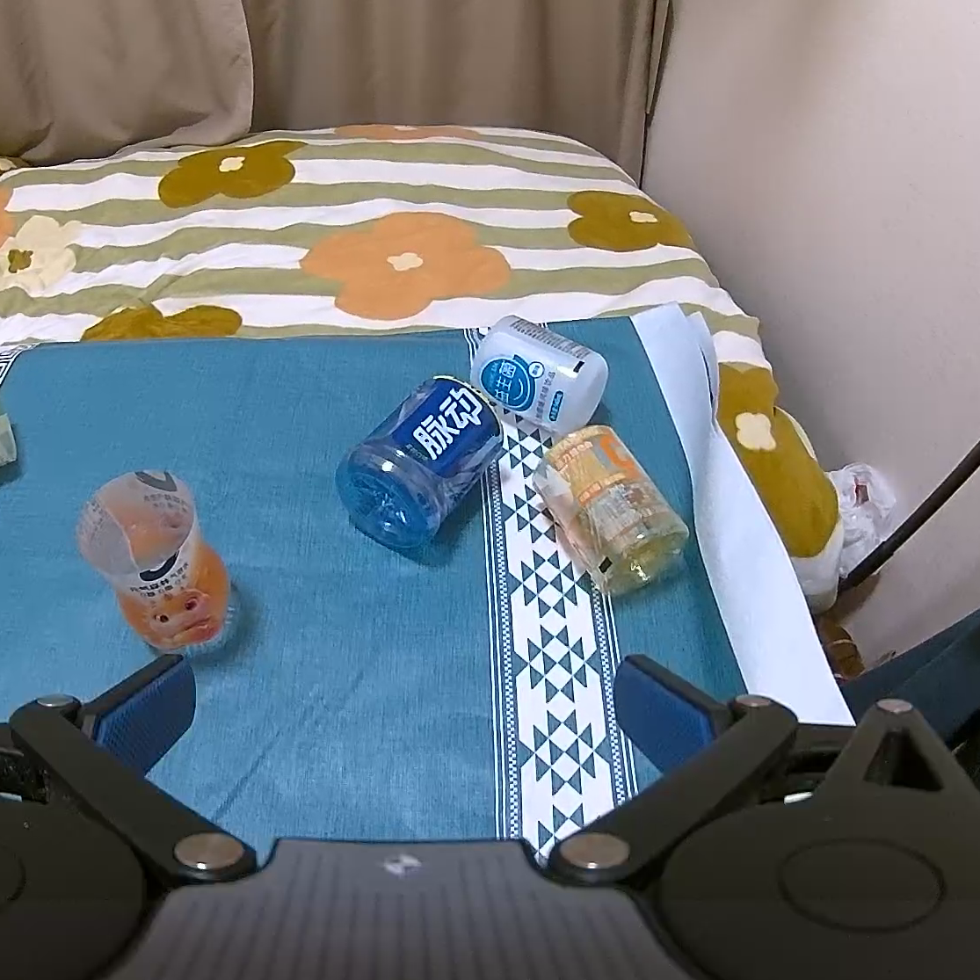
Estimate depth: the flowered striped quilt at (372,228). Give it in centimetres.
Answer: That's 94.4 centimetres.
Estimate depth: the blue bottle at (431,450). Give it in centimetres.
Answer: That's 34.7 centimetres.
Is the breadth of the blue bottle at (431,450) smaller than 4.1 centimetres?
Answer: no
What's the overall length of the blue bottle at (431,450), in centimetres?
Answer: I make the blue bottle at (431,450) about 10.3 centimetres.
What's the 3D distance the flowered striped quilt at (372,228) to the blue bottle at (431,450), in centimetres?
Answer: I'd say 72.1 centimetres.
